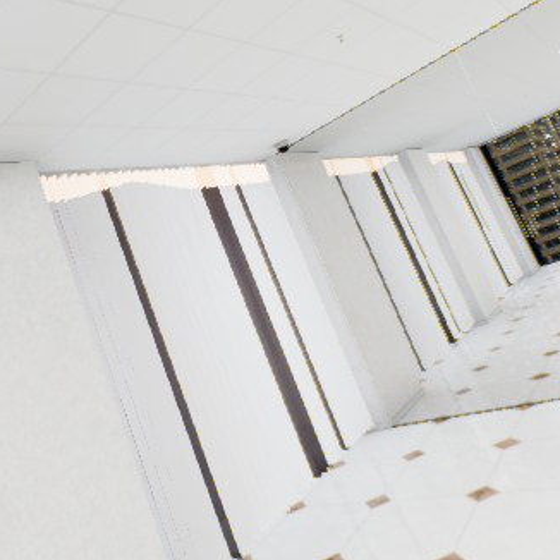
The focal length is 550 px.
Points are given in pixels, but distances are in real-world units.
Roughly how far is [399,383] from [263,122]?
10.7ft

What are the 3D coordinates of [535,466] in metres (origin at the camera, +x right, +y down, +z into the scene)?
(1.61, 1.16, 4.05)

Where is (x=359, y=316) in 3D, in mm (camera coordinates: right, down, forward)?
(805, 342, 6124)

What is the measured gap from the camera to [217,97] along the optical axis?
3603mm

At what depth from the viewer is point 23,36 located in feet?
6.74

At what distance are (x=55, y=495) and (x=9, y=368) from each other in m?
0.70

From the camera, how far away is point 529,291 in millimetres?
10658

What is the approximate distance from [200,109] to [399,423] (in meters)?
3.80

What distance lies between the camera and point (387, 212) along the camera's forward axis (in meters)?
9.60

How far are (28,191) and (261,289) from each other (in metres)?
3.42

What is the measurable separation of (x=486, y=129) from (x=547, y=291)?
3.20 meters

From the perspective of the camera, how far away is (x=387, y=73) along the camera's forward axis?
15.3ft

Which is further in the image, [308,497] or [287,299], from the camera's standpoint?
[287,299]

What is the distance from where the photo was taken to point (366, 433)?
5.97 m

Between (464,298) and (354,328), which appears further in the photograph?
(464,298)

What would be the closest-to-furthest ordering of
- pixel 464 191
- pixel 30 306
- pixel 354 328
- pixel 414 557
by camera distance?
1. pixel 30 306
2. pixel 414 557
3. pixel 354 328
4. pixel 464 191

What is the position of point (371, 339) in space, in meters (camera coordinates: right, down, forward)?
(0.93, 0.57, 6.16)

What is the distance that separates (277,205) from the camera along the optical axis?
19.7 ft

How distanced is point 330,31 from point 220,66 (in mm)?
743

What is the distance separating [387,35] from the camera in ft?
12.4

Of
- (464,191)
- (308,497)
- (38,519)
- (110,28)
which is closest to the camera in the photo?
(110,28)

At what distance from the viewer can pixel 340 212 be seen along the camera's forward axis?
663 centimetres

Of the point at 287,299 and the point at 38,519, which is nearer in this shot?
the point at 38,519
